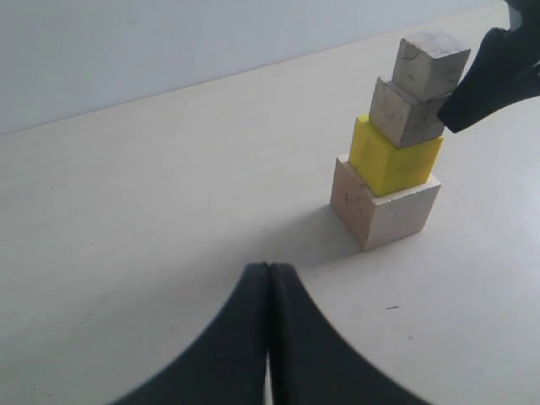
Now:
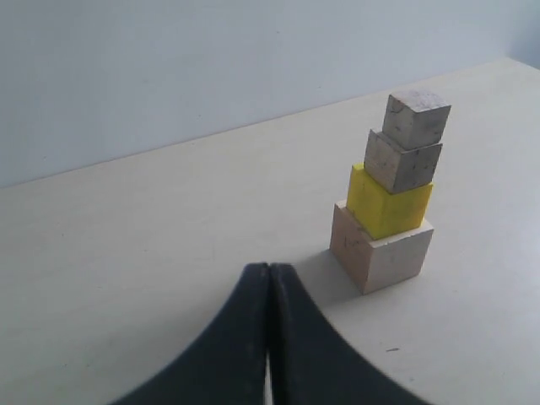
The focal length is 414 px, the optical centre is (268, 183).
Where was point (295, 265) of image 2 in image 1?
[294, 221]
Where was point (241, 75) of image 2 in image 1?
[237, 14]
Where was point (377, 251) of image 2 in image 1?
[380, 208]
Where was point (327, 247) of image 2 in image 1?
[327, 203]
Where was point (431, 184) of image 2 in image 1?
[441, 137]
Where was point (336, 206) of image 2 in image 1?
[338, 160]
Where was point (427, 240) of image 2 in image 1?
[433, 196]
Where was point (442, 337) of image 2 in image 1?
[443, 295]
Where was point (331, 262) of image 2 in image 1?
[331, 218]
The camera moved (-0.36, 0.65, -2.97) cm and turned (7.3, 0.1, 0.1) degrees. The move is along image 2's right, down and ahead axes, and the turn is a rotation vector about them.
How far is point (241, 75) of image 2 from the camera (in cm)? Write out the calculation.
Same point in image 1: (237, 14)
Lens distortion: small
With the camera's turn undone = (237, 14) rotated by (-7.3, -0.1, -0.1) degrees = (237, 73)
Parallax in x = 237 − 241 = -4 px, too small to triangulate
Depth ≈ 72.1 cm
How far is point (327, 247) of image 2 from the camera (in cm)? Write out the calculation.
Same point in image 1: (327, 203)
Lens distortion: small
With the camera's turn undone = (327, 203) rotated by (-7.3, -0.1, -0.1) degrees = (327, 256)
Parallax in y = 256 − 247 = 9 px, too small to triangulate
Depth ≈ 54.2 cm
